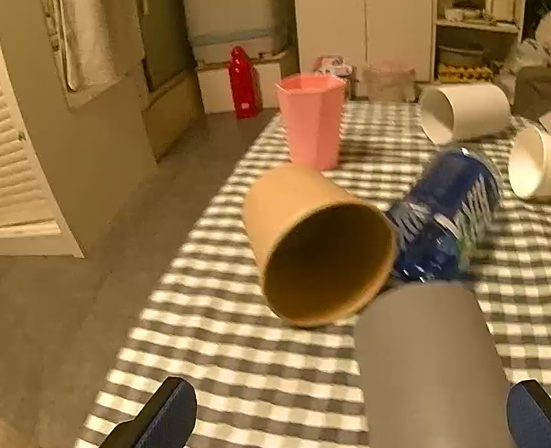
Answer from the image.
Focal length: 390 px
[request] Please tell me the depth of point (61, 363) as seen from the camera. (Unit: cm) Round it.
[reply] approximately 90 centimeters
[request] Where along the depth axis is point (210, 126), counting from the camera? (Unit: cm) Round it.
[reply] approximately 199 centimeters
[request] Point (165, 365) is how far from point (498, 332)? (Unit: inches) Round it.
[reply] approximately 9 inches
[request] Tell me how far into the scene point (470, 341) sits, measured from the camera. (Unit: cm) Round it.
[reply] approximately 14 centimeters
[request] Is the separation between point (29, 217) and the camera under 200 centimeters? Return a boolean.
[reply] true
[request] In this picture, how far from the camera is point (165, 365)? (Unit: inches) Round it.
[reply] approximately 10 inches
